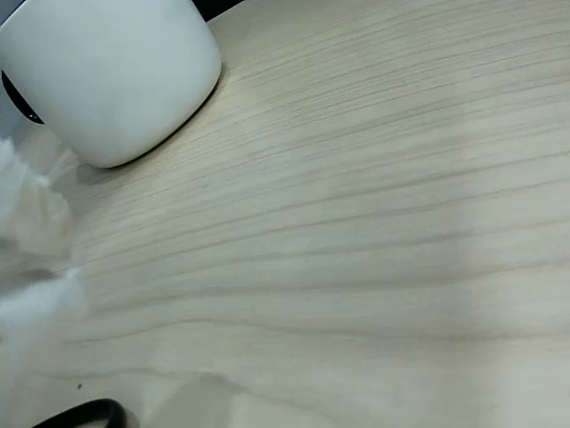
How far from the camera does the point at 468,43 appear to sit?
0.071 metres

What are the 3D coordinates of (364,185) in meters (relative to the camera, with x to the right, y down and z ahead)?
(0.006, -0.005, 0.062)

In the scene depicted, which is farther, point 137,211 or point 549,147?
point 137,211

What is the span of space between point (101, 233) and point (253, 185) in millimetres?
35

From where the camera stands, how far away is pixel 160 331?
0.063 m

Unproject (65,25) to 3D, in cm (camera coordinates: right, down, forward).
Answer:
(-4.1, -3.4, 7.4)

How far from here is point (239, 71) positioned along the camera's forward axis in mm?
106

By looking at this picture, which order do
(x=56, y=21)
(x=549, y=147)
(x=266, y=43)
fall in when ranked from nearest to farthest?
(x=549, y=147) < (x=56, y=21) < (x=266, y=43)

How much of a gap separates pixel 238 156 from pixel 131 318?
3.0 centimetres

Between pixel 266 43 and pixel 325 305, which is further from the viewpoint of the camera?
pixel 266 43

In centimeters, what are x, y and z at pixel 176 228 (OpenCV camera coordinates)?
(-2.0, 0.0, 7.7)

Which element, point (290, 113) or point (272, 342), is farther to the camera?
point (290, 113)

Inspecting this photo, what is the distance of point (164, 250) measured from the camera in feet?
0.245

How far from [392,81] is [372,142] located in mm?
13

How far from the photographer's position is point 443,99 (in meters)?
0.065

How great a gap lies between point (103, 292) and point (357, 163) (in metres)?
0.043

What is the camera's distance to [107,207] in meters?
0.096

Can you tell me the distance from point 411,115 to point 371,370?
3.5 centimetres

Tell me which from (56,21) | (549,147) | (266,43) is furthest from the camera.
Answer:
(266,43)

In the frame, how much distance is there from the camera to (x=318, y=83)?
0.277 feet

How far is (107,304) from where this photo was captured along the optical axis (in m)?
0.073

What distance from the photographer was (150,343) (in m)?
0.062

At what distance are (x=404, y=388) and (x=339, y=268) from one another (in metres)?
0.016
